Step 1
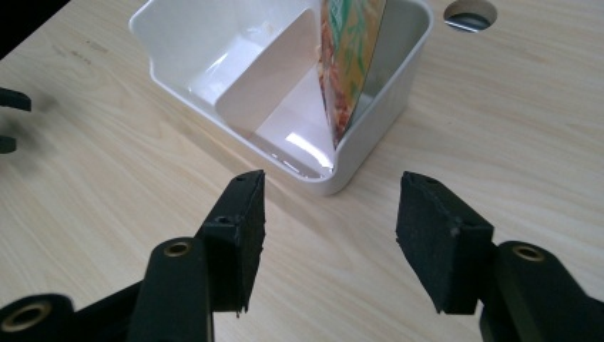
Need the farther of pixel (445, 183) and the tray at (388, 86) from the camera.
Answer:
pixel (445, 183)
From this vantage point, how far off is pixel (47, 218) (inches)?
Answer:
around 12.6 inches
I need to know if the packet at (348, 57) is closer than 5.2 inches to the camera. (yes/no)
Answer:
no
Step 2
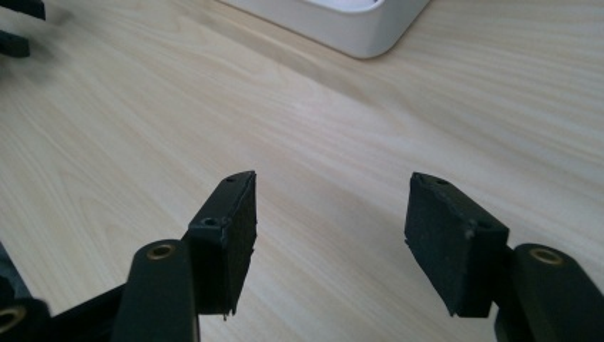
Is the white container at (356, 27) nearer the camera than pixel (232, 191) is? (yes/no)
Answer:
no
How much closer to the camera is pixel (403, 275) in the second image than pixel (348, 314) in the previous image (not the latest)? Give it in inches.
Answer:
2.5 inches
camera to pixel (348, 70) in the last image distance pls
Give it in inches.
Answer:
around 8.8 inches
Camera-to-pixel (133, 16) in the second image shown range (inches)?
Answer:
around 13.1 inches
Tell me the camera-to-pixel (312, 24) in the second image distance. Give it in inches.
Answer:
around 8.6 inches
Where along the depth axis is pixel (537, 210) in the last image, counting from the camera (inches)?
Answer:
around 6.1 inches
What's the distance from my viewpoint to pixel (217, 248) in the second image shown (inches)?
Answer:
around 2.7 inches
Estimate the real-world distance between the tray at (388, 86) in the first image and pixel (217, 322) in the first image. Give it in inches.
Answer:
around 8.4 inches
